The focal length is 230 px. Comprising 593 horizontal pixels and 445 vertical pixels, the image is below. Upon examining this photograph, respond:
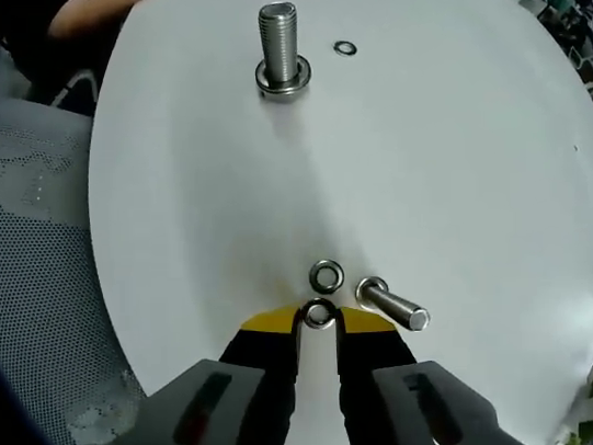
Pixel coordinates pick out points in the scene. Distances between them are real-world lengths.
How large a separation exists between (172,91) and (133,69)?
0.09 meters

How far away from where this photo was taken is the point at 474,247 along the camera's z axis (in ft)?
0.41

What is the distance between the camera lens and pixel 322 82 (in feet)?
0.47

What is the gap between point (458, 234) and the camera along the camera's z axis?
128mm

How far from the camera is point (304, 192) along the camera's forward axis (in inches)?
5.27

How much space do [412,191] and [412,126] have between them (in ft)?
0.16

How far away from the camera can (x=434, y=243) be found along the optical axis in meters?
0.13

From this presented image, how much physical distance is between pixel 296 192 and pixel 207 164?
60mm

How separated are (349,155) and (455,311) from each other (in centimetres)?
12.9

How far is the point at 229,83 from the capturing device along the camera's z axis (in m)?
0.14

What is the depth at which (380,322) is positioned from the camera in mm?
91

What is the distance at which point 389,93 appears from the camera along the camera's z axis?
14.0 centimetres

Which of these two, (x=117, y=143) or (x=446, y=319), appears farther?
(x=117, y=143)

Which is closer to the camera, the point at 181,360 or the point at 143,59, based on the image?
the point at 181,360

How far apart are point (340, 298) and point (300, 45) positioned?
0.19 metres

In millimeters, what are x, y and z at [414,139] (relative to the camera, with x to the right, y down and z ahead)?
(80, -56, 136)

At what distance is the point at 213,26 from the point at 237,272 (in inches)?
8.89

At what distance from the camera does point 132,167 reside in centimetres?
14.0

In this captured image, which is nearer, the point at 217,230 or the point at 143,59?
the point at 217,230

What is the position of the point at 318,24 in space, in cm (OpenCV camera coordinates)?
(1.7, -17.7, 15.1)

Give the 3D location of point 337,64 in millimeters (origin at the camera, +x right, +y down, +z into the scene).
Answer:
(30, -120, 144)
